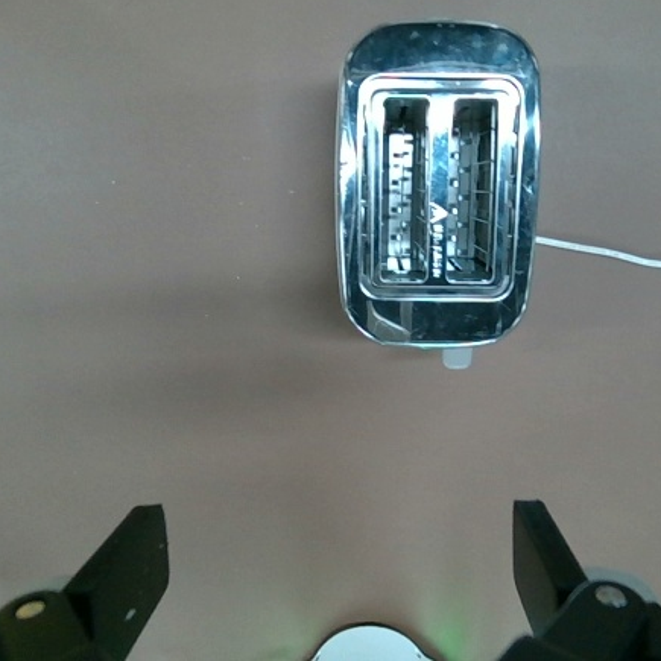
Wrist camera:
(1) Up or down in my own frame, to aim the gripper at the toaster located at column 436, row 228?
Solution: up
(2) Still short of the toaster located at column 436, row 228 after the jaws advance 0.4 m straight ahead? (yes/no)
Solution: no
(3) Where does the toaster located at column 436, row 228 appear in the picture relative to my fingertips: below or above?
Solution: above
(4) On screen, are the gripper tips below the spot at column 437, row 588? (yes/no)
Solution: no
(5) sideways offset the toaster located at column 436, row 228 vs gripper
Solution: 58 mm to the right
